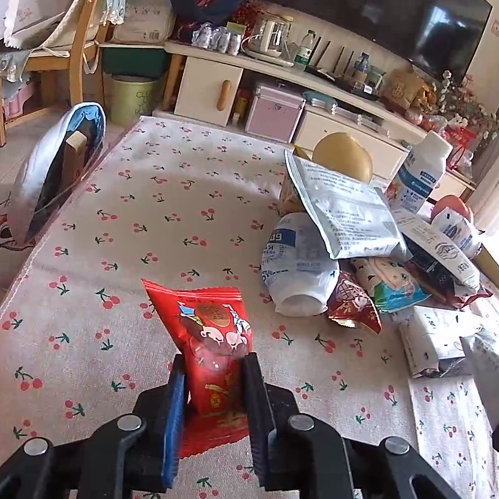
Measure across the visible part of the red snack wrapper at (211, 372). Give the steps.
Real size ≈ 6.4 cm
Edges: (193, 289), (227, 443)
Size in the image = √((227 - 193)² + (443 - 289)²) = 158 px
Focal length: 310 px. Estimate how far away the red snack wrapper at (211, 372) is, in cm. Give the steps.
Depth = focal length · real size / size in the image = 310 · 6.4 / 158 = 12.6 cm
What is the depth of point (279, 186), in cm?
34.1
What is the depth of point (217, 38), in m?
0.97
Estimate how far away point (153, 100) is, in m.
1.25
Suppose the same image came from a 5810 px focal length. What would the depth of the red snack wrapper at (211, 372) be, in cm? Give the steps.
Depth = focal length · real size / size in the image = 5810 · 6.4 / 158 = 235.3 cm
